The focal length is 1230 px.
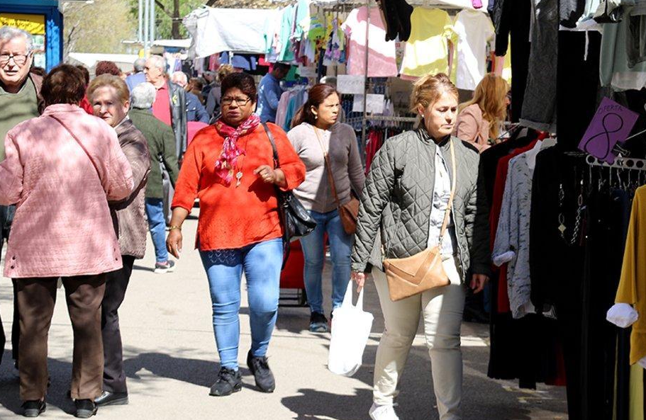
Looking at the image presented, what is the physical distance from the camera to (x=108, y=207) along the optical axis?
23.4ft

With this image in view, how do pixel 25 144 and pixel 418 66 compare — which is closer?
pixel 25 144

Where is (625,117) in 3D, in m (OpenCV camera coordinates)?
(1.53, -0.47, 6.27)

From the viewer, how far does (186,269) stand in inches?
526

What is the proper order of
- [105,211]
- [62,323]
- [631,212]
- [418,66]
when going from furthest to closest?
1. [418,66]
2. [62,323]
3. [105,211]
4. [631,212]

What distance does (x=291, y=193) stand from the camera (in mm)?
7997

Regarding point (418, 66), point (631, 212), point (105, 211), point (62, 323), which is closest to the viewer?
point (631, 212)

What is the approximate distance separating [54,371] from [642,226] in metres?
4.25

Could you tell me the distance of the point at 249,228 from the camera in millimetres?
7664

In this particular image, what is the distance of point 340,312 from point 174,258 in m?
7.55

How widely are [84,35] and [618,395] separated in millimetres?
69138

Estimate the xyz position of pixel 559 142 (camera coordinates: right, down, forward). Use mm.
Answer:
(1285, -371, 6741)

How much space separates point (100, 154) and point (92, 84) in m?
0.99

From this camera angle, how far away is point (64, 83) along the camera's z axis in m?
7.04

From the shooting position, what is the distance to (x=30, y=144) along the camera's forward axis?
6848mm

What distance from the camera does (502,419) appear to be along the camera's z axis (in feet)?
24.2

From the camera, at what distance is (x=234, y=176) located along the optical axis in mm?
7698

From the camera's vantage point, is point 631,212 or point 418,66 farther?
point 418,66

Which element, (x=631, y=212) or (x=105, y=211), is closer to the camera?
(x=631, y=212)

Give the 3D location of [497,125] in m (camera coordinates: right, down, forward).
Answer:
(1.41, -0.69, 10.01)

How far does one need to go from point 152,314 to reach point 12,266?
3796 millimetres

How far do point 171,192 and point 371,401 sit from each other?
338 inches

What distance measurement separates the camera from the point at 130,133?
301 inches
